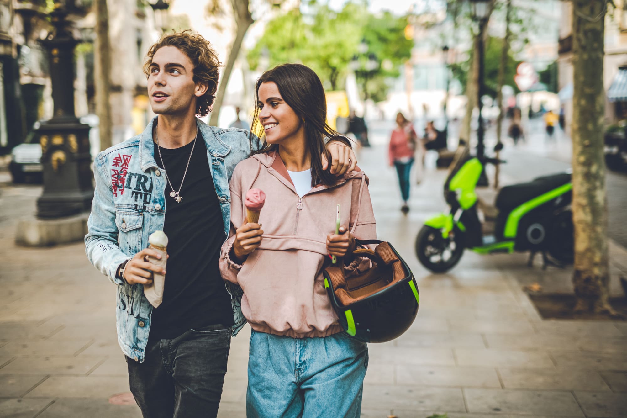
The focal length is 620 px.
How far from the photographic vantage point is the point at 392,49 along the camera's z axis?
31.7 m

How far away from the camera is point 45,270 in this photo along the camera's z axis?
7.73 m

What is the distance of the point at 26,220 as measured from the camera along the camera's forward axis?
30.5ft

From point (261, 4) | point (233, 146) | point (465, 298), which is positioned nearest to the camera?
point (233, 146)

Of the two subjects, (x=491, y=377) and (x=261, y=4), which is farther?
(x=261, y=4)

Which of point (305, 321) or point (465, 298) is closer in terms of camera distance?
point (305, 321)

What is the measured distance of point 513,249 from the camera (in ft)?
24.5

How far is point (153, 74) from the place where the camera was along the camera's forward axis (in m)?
2.48

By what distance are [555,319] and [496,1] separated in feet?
43.8

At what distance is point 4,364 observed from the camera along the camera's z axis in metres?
4.68

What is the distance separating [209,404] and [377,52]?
61.0m

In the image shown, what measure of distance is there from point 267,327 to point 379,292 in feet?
1.50

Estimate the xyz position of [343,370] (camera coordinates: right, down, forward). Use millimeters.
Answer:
(112, 599, 2312)

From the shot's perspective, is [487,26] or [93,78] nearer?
[487,26]

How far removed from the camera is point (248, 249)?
2.16 meters

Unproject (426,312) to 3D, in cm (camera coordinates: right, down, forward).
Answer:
(107, 98, 593)

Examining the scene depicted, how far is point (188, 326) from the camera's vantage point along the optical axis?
2.43m

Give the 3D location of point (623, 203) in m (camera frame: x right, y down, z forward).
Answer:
(6.68, -0.12, 13.48)

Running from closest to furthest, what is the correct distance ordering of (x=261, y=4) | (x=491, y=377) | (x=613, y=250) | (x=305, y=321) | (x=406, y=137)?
(x=305, y=321)
(x=491, y=377)
(x=613, y=250)
(x=406, y=137)
(x=261, y=4)

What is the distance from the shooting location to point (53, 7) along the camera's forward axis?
959 centimetres

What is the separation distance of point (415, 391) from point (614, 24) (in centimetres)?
605

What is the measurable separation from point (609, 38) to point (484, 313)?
32.8 m

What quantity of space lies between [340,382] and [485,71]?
53231mm
